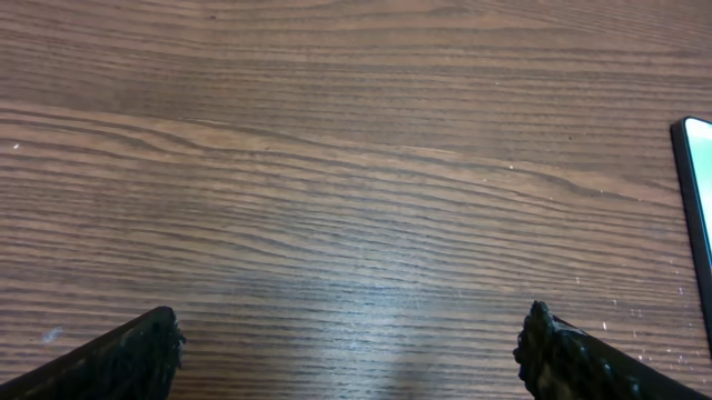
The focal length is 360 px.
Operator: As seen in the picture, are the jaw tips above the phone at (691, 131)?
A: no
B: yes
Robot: A
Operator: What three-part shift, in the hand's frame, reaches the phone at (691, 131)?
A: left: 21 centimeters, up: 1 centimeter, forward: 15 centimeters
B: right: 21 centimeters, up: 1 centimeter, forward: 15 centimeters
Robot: B
